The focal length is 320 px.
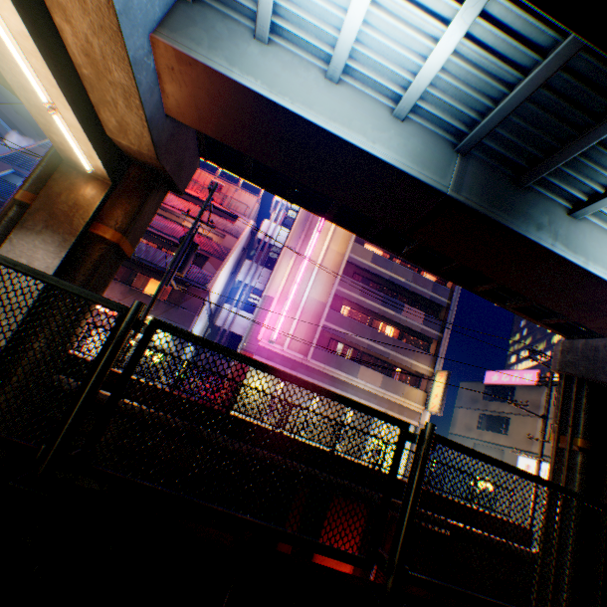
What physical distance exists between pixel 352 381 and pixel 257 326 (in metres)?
8.42

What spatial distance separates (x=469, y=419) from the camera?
1333 inches

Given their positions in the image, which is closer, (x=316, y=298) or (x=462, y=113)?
(x=462, y=113)

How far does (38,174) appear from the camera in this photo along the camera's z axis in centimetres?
989

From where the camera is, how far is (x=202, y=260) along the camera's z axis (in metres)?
25.9

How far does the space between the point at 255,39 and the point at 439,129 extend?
4718 millimetres

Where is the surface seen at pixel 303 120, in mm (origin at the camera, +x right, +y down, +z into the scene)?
(4, -4024, 7112)

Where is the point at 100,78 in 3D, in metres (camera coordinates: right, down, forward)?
(-4.42, -4.88, 6.96)

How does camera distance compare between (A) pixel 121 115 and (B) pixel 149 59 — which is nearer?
(B) pixel 149 59

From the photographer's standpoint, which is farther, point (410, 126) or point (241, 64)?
point (410, 126)

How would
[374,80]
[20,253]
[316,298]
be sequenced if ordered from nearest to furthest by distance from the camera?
[374,80]
[20,253]
[316,298]

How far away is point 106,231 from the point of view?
32.8 ft

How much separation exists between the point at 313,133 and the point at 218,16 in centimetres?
320

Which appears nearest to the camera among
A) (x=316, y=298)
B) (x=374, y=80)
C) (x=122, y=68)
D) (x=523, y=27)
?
(x=523, y=27)

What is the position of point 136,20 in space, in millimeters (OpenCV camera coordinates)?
(-3087, -5227, 5959)

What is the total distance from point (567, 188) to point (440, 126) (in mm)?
3533

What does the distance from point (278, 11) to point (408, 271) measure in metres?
23.2

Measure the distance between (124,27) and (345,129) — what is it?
14.8ft

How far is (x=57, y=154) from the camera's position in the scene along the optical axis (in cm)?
1014

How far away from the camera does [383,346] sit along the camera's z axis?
1007 inches

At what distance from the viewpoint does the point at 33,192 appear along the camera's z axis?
970cm

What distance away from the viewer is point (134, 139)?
28.1ft

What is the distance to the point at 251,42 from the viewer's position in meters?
7.12
